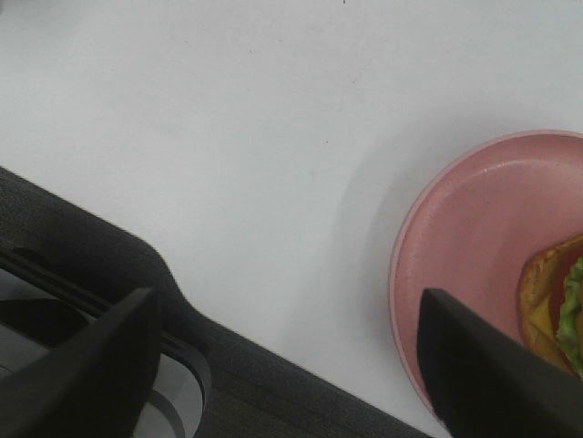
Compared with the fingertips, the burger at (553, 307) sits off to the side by 5.9 in right.
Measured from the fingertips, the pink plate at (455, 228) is 8.4 in away.
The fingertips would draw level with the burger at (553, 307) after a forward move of 4.5 in.
